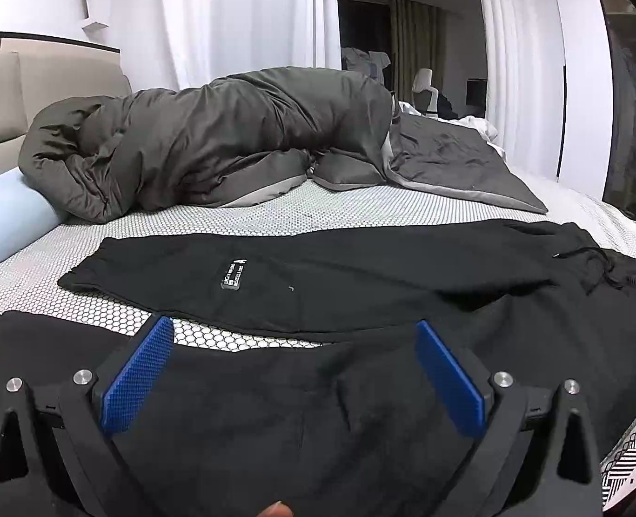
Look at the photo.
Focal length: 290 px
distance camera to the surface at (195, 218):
59.3 cm
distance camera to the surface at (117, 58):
139.8 cm
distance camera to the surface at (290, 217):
60.9 cm
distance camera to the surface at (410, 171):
83.7 cm
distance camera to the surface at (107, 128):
55.7 cm
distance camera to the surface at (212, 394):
21.0 cm
